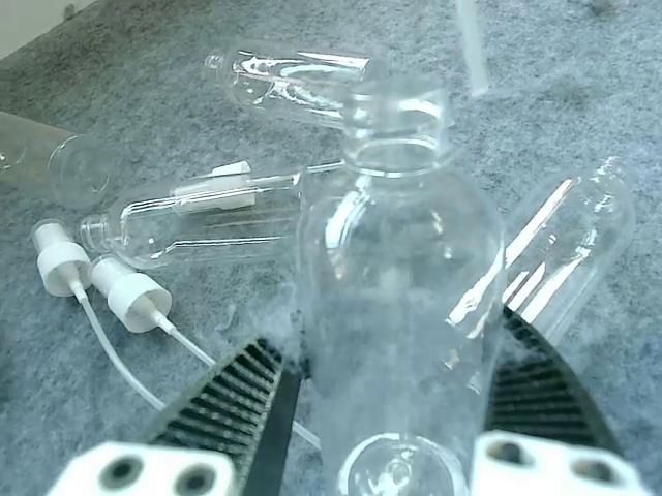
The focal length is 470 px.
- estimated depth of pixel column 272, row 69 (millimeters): 267
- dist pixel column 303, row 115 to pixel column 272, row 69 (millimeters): 31
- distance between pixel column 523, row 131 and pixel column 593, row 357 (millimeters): 122
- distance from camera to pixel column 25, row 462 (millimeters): 188
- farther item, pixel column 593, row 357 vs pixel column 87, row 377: pixel column 87, row 377
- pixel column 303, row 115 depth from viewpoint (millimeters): 279
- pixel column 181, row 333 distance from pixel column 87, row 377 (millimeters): 44
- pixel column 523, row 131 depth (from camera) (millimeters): 243
